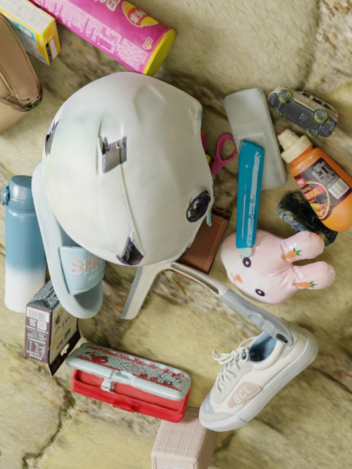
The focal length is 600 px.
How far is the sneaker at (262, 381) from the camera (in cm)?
91.0
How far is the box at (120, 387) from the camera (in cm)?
96.9
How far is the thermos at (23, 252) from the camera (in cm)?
92.7
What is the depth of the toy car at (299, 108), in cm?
74.6
